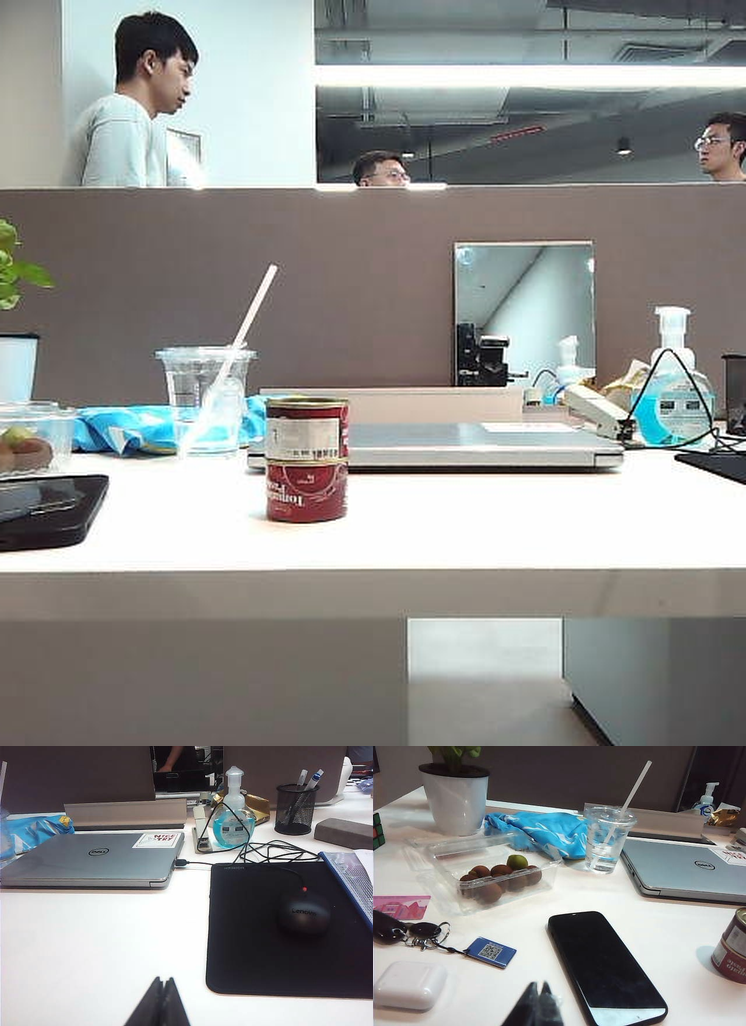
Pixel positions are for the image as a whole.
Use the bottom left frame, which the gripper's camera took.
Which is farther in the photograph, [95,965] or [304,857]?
[304,857]

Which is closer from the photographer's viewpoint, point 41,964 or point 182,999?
point 182,999

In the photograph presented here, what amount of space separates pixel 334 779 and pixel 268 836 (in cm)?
30.6

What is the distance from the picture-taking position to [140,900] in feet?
1.34

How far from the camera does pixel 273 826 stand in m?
0.67

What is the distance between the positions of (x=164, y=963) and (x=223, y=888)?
167 mm

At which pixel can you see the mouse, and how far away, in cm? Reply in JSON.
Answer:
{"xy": [303, 911], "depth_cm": 31.1}

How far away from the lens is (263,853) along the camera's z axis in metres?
0.53

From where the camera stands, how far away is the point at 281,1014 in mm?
237

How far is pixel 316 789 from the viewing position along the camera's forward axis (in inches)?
22.15

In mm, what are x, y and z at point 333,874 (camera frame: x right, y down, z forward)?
(231, -17, 430)

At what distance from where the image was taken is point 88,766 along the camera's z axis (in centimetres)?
75.3

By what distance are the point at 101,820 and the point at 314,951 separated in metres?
0.68

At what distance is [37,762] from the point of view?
0.77m

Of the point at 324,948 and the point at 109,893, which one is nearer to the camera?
the point at 324,948

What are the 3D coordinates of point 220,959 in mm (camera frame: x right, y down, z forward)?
(34, 82, 292)

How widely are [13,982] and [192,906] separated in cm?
23.2

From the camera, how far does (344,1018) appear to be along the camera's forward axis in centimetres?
22.9
